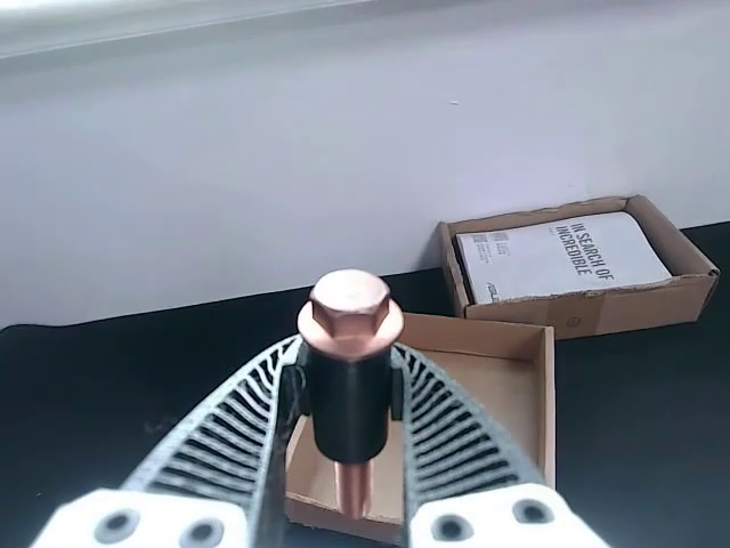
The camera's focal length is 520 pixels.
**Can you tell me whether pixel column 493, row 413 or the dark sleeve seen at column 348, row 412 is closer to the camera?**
The dark sleeve seen at column 348, row 412, by the look of it.

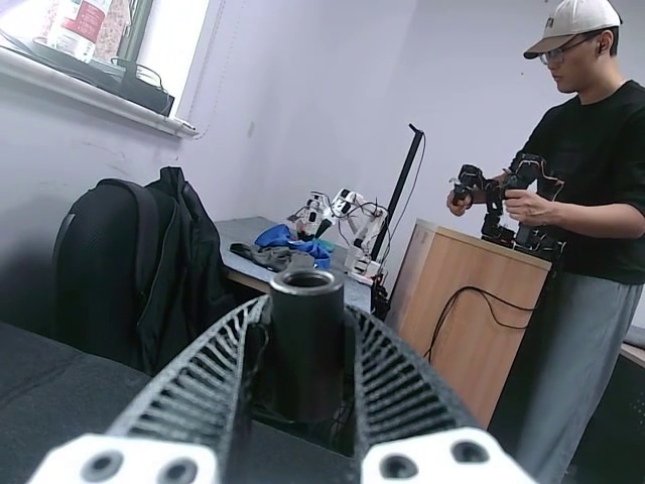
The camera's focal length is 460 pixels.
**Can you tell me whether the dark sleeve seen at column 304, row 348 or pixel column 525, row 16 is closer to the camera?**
The dark sleeve seen at column 304, row 348, by the look of it.

